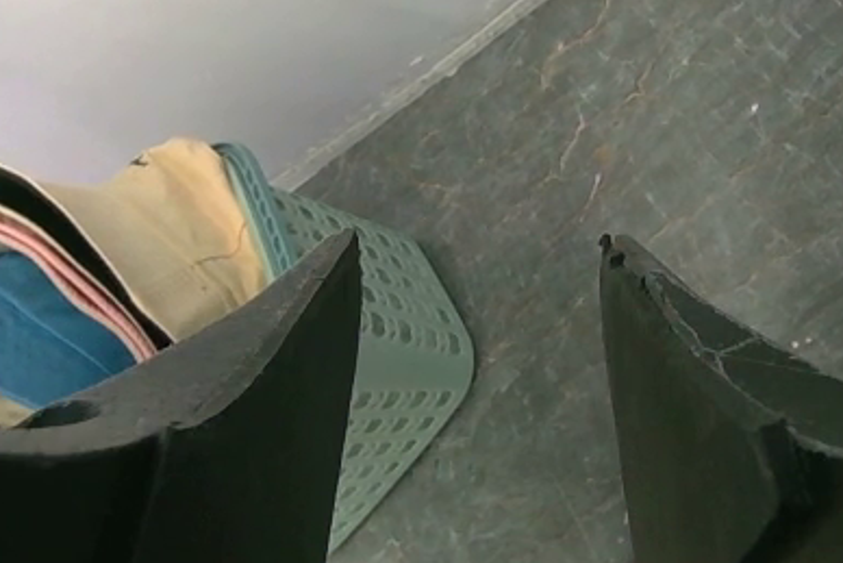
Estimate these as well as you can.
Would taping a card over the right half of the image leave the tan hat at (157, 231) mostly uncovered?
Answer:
yes
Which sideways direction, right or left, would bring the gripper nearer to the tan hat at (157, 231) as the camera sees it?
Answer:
left
